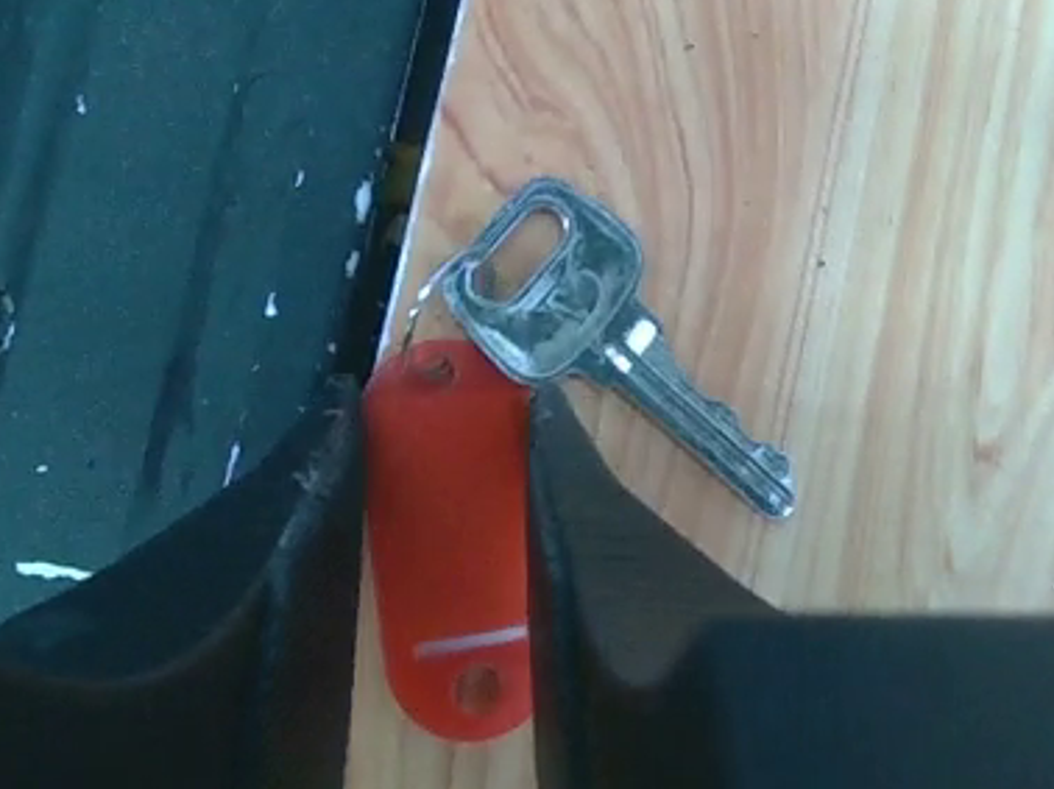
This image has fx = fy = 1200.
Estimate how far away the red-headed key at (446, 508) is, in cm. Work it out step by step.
True size ~ 4.9 cm
Endpoints: (445, 341), (449, 740)
Apparent size = sqrt((449 - 445)**2 + (740 - 341)**2) = 399 px
Depth = focal length * true size / apparent size = 1200 * 4.9 / 399 = 14.7 cm
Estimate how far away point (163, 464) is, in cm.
14.9
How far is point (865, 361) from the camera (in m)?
0.157
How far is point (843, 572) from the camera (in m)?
0.154
